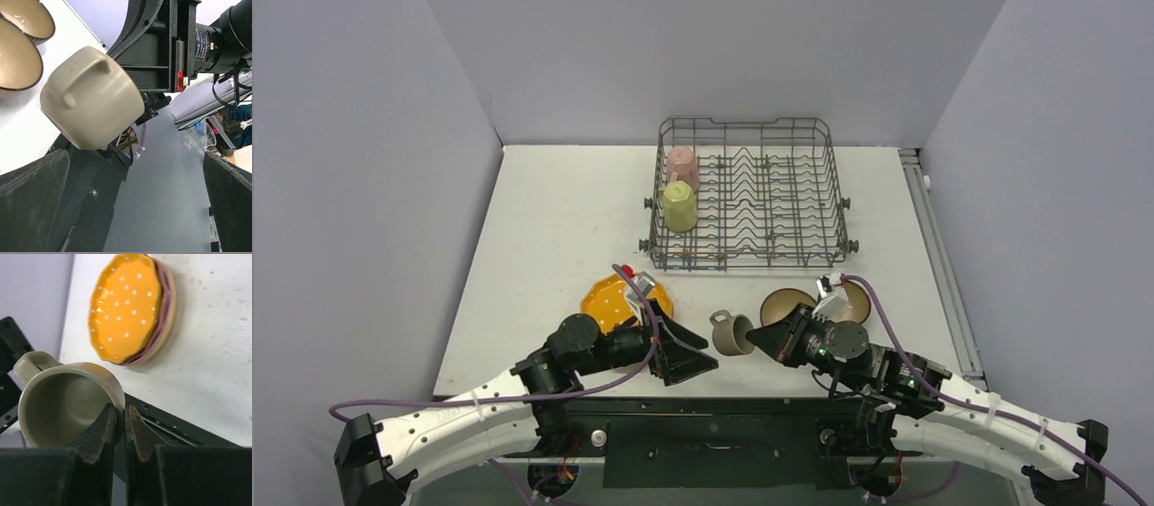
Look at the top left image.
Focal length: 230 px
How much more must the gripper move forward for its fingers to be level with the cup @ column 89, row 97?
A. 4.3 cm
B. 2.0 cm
B. 2.0 cm
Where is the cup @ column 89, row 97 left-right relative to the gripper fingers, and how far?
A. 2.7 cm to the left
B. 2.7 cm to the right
A. 2.7 cm to the left
